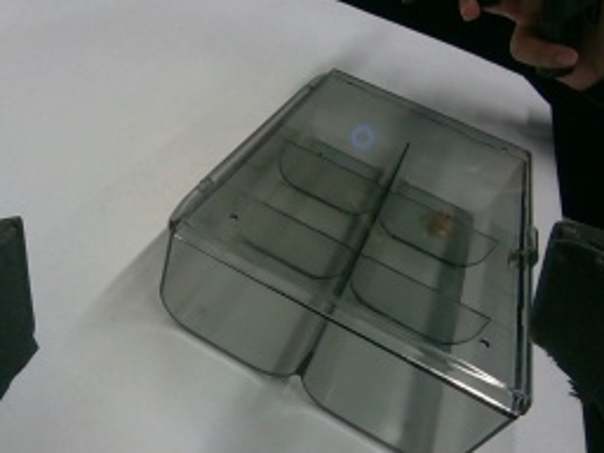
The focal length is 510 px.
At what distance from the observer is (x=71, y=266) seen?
7.90 inches

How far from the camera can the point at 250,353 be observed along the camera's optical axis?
191 millimetres

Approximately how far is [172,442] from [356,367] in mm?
65

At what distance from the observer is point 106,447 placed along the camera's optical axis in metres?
0.155

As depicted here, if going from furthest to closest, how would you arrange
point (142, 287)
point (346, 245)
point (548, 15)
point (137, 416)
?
point (548, 15) > point (346, 245) > point (142, 287) > point (137, 416)

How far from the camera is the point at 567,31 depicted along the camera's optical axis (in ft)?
1.202

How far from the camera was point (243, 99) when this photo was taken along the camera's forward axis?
35.1cm

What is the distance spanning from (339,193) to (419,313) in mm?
92

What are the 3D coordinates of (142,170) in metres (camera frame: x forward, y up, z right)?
(0.261, 0.030, -0.085)

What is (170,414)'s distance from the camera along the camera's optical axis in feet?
0.559

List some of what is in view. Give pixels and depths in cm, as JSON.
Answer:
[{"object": "box", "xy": [358, 254], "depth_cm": 23.5}]

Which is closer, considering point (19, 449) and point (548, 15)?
point (19, 449)

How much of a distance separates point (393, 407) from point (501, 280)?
0.260 feet

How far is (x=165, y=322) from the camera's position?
19.6 centimetres

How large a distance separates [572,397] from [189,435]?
0.556 ft

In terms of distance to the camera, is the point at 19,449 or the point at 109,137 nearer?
the point at 19,449

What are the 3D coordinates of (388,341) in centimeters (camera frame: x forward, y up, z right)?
(16.5, -3.6, 2.6)

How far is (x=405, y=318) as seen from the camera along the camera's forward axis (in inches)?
9.15
